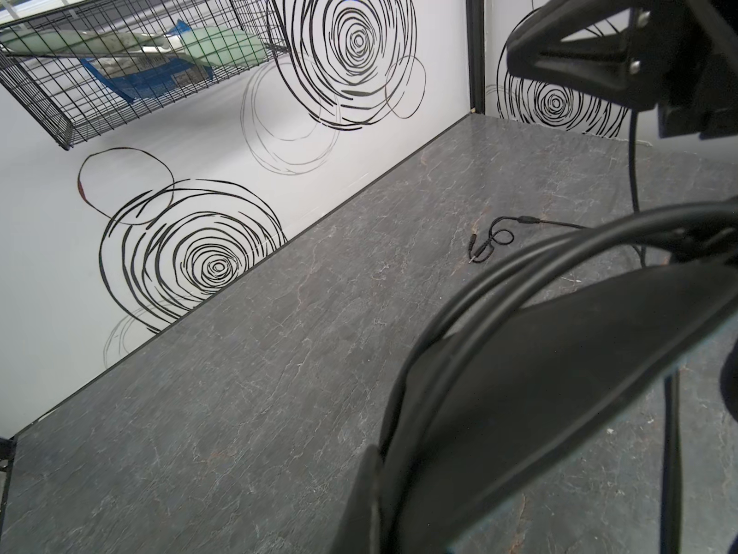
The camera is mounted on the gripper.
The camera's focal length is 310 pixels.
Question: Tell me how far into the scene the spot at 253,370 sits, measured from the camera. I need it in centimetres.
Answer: 48.0 centimetres

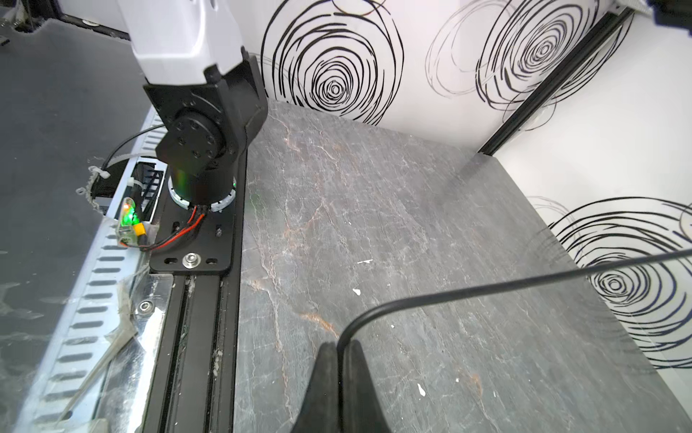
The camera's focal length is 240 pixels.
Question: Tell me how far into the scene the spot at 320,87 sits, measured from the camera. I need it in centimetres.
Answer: 54.4 centimetres

